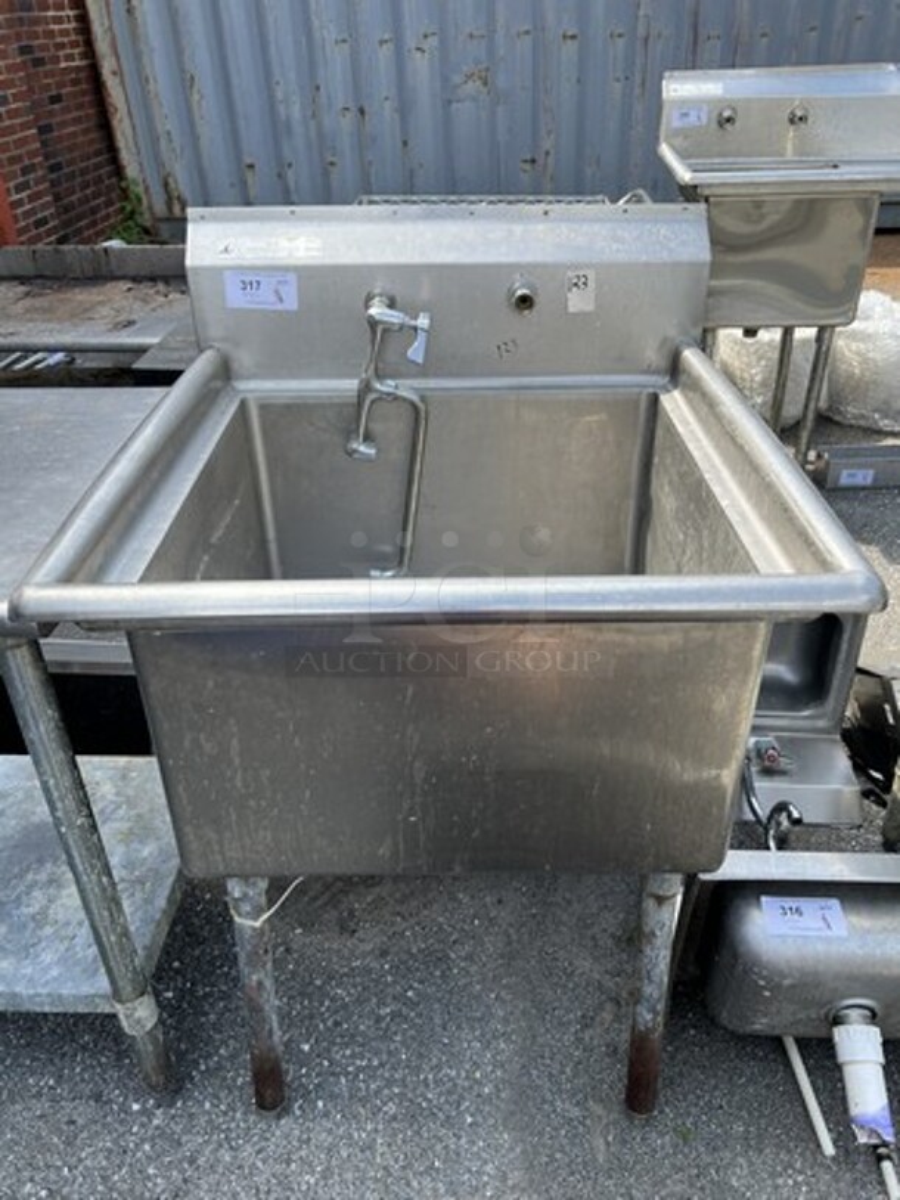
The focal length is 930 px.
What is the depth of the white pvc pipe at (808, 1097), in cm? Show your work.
Edge pixels: (786, 1036), (831, 1159)
Real size ≈ 18.1 cm
Size in the image = √((831 - 786)² + (1159 - 1036)²) = 131 px
Distance = focal length × real size / size in the image = 930 × 18.1 / 131 = 128.5 cm
